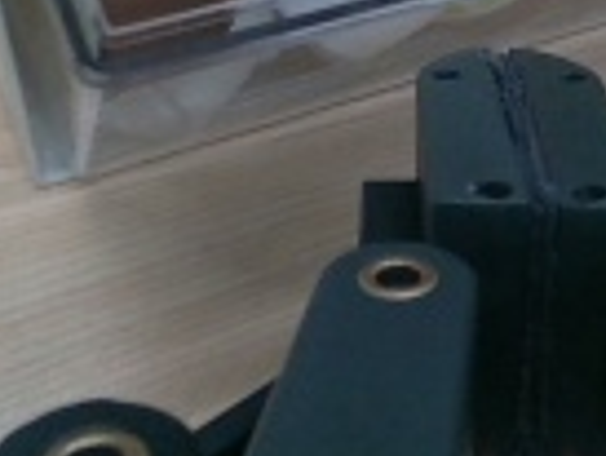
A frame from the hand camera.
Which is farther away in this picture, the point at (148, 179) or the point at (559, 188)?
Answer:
The point at (148, 179)
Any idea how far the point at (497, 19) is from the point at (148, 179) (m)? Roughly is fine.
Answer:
0.09 meters
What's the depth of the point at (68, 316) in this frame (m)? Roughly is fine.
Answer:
0.21 meters
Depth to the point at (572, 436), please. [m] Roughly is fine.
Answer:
0.09 meters
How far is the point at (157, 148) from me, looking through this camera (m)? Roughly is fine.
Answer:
0.23 meters
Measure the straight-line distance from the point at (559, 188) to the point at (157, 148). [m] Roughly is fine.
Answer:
0.15 meters
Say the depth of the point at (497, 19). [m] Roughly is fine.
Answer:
0.23 meters
